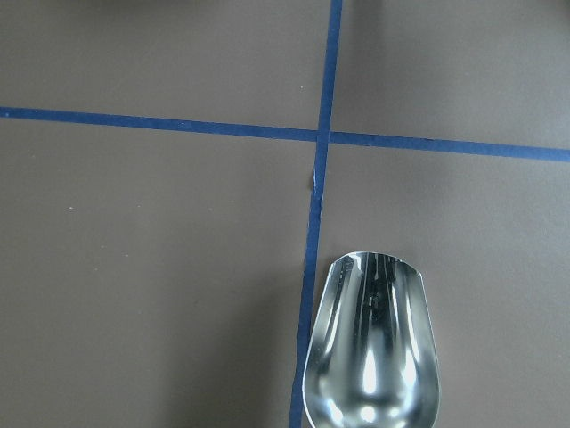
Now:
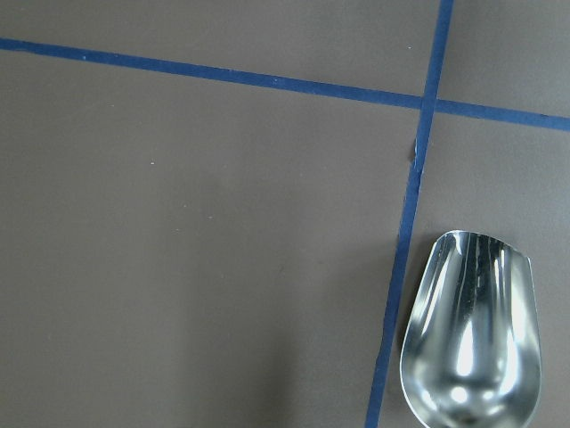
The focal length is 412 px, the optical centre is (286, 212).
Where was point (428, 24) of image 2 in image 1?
[317, 65]
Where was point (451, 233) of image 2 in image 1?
[349, 255]
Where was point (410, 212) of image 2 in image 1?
[313, 238]
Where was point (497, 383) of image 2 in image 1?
[401, 399]
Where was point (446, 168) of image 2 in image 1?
[343, 194]
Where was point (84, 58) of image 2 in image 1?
[7, 115]
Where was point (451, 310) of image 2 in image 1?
[354, 330]
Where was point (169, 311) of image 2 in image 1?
[90, 350]
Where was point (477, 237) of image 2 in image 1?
[375, 257]
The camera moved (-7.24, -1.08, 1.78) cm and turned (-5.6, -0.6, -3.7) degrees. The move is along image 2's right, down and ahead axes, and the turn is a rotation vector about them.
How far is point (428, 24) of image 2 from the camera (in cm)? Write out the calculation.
In image 1: (317, 65)
Lens distortion: small
Corrected for the turn = (317, 65) rotated by (5.6, 0.6, 3.7) degrees = (334, 20)
Parallax in x = 334 - 428 = -94 px
Pixels from centre = 334 - 286 = 48 px
Depth = (focal length * move right - pixels from centre * move ahead) / parallax = (412 * (-7.24) - 48 * 1.78) / (-94) = (-2982.88 - 85.44) / (-94) = -3068.32 / (-94) = 32.6 cm
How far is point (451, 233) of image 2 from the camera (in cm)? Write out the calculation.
In image 1: (349, 255)
Lens distortion: small
Corrected for the turn = (349, 255) rotated by (5.6, 0.6, 3.7) degrees = (351, 219)
Parallax in x = 351 - 451 = -100 px
Pixels from centre = 351 - 286 = 65 px
Depth = (focal length * move right - pixels from centre * move ahead) / parallax = (412 * (-7.24) - 65 * 1.78) / (-100) = (-2982.88 - 115.7) / (-100) = -3098.58 / (-100) = 31.0 cm
